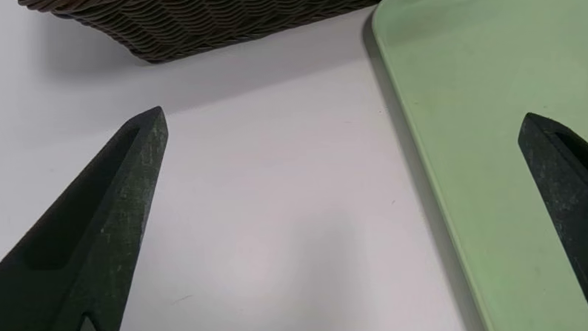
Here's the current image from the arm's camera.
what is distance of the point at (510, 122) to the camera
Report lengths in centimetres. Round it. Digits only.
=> 28
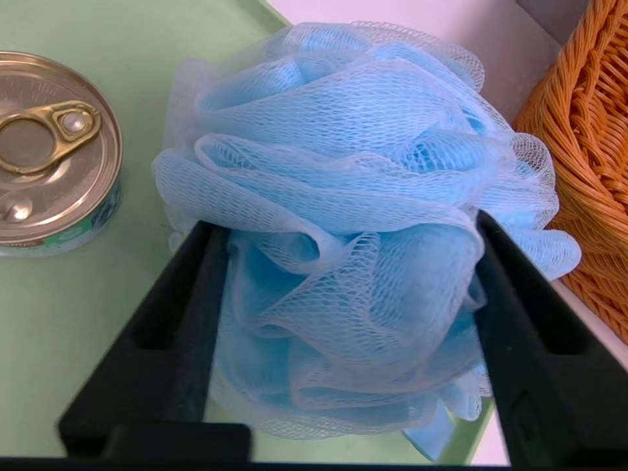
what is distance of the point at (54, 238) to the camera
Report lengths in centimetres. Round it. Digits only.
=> 14
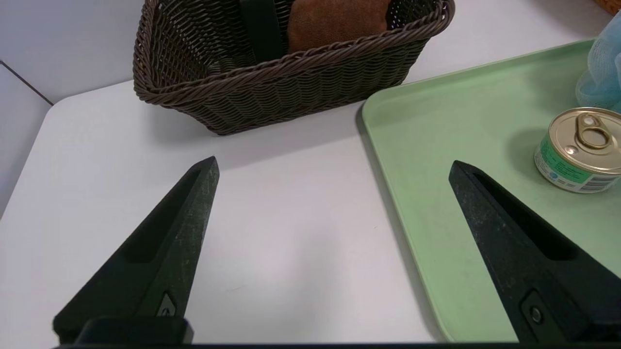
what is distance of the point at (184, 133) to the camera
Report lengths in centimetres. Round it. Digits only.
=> 38
